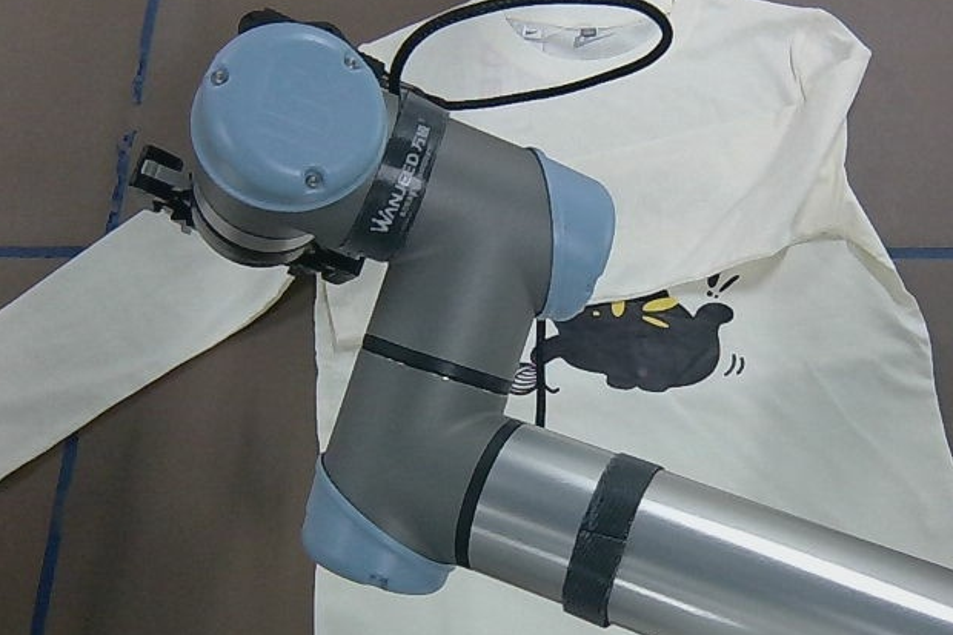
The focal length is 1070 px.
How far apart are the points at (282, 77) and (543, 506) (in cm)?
20.9
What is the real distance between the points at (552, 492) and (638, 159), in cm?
51.5
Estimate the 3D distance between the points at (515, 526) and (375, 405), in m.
0.087
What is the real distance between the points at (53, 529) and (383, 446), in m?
0.465
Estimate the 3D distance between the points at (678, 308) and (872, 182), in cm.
20.8
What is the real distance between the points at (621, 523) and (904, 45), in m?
0.681
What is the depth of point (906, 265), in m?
0.897
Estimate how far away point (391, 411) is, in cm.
49.2
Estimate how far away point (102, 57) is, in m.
0.967
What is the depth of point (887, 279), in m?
0.887
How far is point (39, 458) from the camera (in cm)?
82.8
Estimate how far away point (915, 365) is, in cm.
86.1
